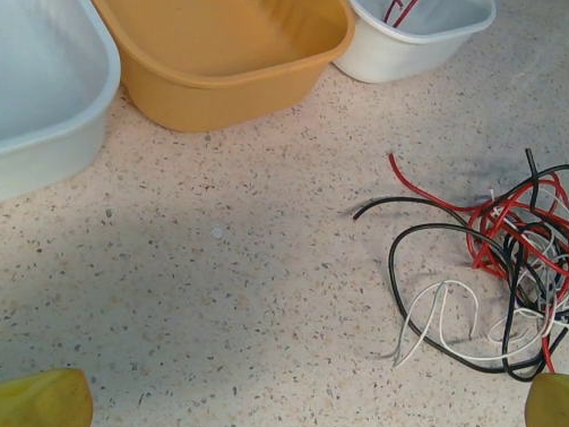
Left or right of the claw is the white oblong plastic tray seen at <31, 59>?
left

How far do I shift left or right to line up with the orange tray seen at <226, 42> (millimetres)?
64 mm left

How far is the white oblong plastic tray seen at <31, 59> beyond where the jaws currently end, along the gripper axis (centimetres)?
around 23 cm

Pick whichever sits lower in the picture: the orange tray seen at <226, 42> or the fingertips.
the fingertips

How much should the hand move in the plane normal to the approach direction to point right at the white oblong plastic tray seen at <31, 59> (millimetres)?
177 mm left; 46 mm up

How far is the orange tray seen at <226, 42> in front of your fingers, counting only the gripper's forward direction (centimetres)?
around 30 cm

